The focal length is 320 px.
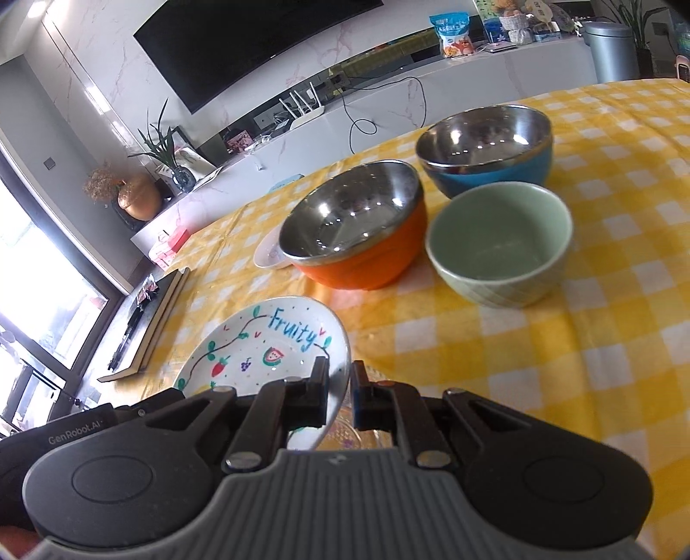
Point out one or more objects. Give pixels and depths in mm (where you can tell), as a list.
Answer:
- blue steel-lined bowl (487, 151): 256 mm
- green ceramic bowl (500, 246): 213 mm
- small white saucer (270, 254): 403 mm
- orange steel-lined bowl (358, 233)
- clear glass dish (345, 431)

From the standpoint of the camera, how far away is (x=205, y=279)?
18.43 inches

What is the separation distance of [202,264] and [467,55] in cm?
147.2

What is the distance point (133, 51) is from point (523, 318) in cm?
224.7

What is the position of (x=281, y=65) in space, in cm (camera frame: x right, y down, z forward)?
(-30.4, -117.3, 137.0)

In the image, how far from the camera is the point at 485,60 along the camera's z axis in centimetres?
103.4

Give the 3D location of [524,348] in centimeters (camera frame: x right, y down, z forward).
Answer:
(11.2, 3.5, 17.2)

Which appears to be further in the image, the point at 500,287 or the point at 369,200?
the point at 369,200

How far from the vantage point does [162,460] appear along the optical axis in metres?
0.05

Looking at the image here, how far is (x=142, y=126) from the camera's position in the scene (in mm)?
1617

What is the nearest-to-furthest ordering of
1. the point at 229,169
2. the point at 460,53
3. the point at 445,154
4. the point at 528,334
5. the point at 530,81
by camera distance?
1. the point at 528,334
2. the point at 445,154
3. the point at 530,81
4. the point at 460,53
5. the point at 229,169

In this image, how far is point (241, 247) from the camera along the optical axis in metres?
0.48

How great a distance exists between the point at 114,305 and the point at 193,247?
213.8 centimetres

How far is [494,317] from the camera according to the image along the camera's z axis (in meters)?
0.20

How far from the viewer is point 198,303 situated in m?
0.42

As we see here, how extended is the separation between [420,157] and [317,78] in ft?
5.10

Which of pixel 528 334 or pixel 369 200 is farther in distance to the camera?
pixel 369 200

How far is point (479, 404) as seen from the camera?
0.256ft
